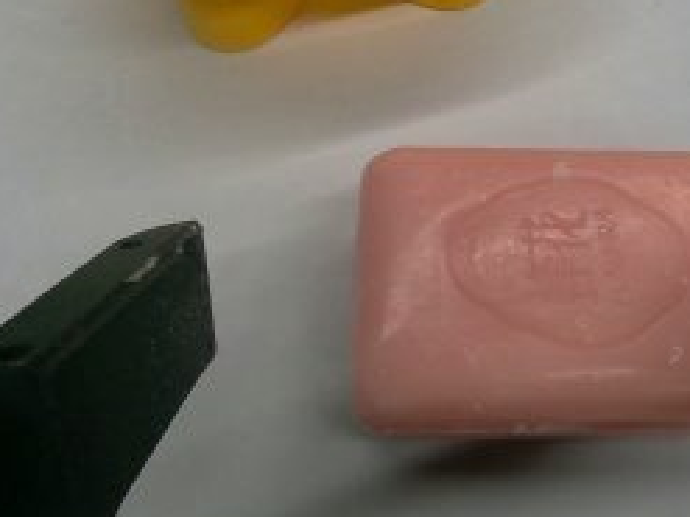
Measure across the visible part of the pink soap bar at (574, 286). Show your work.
Actual span ≈ 5.1 cm
Endpoints: (574, 152), (574, 434)
Span in pixels = 434 − 152 = 282 px
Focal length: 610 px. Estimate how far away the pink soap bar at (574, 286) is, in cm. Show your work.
Depth = focal length × actual span / span in pixels = 610 × 5.1 / 282 = 11.0 cm
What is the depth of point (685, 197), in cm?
11.4
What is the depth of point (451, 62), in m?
0.165
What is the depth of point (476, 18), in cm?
17.3
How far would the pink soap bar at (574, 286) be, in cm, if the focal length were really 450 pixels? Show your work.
Depth = focal length × actual span / span in pixels = 450 × 5.1 / 282 = 8.1 cm
